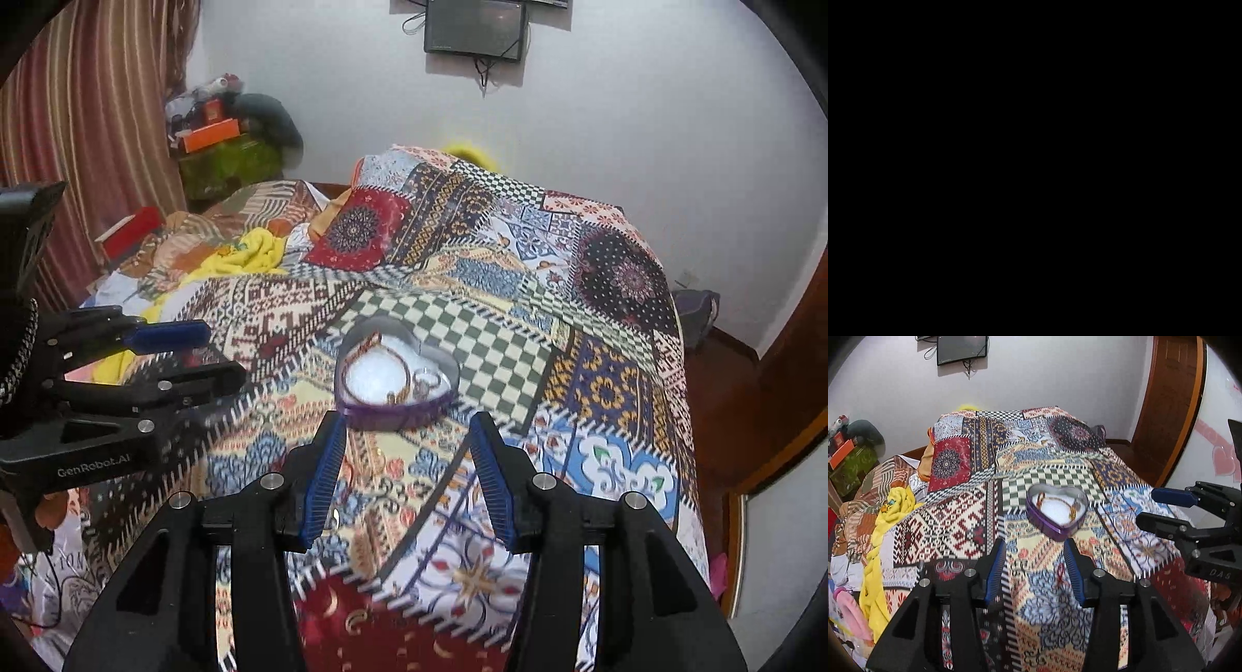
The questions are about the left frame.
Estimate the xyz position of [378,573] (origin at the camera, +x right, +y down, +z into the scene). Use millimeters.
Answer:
(-15, 137, 153)

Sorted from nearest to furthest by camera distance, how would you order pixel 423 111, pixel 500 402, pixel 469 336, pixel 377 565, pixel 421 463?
pixel 377 565
pixel 421 463
pixel 500 402
pixel 469 336
pixel 423 111

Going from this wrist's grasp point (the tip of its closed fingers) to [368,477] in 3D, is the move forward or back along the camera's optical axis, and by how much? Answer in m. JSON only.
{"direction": "forward", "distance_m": 0.077}

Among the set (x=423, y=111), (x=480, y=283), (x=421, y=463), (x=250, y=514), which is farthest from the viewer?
(x=423, y=111)

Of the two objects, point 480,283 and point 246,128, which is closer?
point 480,283

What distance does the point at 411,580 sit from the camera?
15.0cm

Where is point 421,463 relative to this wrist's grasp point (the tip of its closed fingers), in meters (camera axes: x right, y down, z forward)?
(0.012, 0.051, 0.091)

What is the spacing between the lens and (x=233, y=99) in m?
1.046

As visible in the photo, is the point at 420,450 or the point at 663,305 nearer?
the point at 420,450

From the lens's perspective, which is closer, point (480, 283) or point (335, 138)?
point (480, 283)

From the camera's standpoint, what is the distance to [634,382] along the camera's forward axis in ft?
0.938

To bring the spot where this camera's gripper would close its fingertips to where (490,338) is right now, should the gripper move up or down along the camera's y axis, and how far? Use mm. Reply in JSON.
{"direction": "up", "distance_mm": 40}

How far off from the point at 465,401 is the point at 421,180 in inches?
20.30

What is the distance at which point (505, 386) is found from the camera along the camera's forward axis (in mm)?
272

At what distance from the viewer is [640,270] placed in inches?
19.98

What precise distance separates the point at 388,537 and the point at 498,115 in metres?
1.434

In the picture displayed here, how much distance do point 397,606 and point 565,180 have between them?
1479 millimetres

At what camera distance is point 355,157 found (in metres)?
1.418

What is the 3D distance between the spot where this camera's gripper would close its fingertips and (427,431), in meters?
0.121

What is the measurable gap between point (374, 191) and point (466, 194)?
0.640 feet

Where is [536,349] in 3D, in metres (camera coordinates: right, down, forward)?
(0.131, 0.008, 0.295)

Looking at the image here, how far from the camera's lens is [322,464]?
87 millimetres

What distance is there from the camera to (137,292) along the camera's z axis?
592 mm

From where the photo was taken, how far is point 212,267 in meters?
0.526

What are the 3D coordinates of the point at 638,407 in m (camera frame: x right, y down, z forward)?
(0.241, 0.066, 0.257)

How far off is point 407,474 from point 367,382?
76mm

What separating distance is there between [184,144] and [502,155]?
1.508 m
